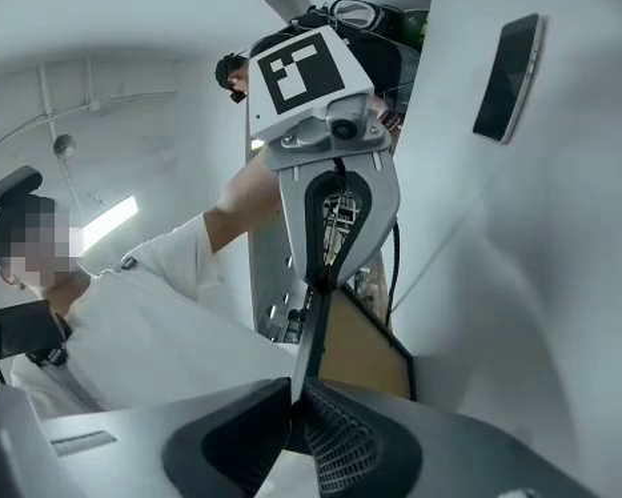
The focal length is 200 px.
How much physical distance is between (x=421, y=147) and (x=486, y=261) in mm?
489

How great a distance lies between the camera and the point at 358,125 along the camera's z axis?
124mm

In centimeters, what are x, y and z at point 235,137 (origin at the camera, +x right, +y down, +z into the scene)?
(-88.3, -135.3, 220.9)

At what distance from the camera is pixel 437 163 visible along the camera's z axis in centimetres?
43.4

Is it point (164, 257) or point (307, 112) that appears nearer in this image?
point (307, 112)

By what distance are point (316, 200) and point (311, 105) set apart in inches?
2.80

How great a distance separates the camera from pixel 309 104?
128 mm

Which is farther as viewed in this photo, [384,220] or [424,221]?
[424,221]

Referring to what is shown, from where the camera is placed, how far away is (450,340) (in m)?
0.232

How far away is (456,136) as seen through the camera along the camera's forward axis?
1.196 ft

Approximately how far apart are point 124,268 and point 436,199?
70.1 centimetres

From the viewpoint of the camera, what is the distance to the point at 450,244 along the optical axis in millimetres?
310

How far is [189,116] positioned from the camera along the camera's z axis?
2082 mm

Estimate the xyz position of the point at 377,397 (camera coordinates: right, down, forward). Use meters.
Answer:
(0.031, 0.065, 0.072)

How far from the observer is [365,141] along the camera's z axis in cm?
13.8

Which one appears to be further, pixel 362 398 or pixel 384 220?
pixel 384 220

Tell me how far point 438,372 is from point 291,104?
352 millimetres

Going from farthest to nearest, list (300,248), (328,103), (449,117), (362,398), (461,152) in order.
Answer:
(449,117) > (461,152) > (300,248) > (328,103) > (362,398)

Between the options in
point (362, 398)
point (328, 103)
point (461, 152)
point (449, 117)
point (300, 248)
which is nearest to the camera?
point (362, 398)

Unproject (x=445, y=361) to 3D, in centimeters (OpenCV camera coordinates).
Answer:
(19.2, 15.1, 22.4)

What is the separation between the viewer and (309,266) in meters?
0.161

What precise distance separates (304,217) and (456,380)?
268mm

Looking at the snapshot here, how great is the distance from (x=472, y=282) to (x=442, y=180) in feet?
0.850
